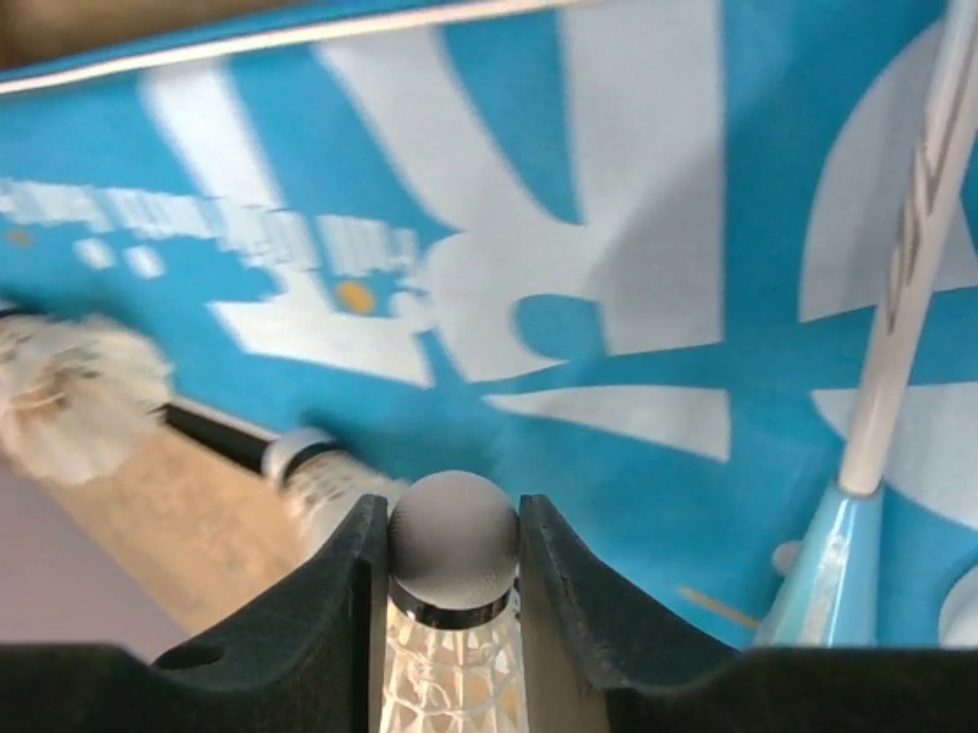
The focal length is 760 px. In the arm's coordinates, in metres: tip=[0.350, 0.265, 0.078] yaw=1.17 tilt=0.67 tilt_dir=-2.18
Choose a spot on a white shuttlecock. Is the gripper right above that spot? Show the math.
White shuttlecock: pixel (76, 376)
Going straight down, the gripper lands at: (596, 371)
Gap right in the image ≈ -0.190 m
Gap up in the image ≈ -0.069 m
Image right, in the arm's axes = (cos(yaw), sin(yaw)) = (cos(1.17), sin(1.17)) = (0.390, 0.921)
Image up, in the arm's axes = (-sin(yaw), cos(yaw)) = (-0.921, 0.390)
Move = gap right × image right + gap up × image up = -0.190 × (0.390, 0.921) + (-0.069) × (-0.921, 0.390) = (-0.011, -0.202) m
New position = tip + move = (0.350, 0.265) + (-0.011, -0.202) = (0.339, 0.063) m
Distance to move = √((-0.011)² + (-0.202)²) = 0.202 m
Lined up (within 0.02 m)? 0.202 ≥ 0.02, so no
